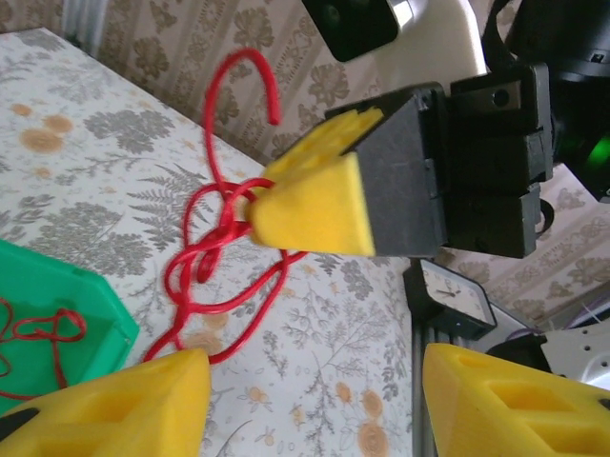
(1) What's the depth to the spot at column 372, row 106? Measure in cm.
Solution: roughly 14.3 centimeters
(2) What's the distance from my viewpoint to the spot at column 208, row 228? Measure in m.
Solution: roughly 0.468 meters
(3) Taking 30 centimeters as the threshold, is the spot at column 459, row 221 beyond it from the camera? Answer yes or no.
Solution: no
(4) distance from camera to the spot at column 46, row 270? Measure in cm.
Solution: roughly 25.7 centimeters
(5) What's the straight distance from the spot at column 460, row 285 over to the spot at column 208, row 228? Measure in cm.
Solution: roughly 42.8 centimeters
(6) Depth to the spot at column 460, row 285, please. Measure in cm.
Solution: roughly 62.8 centimeters
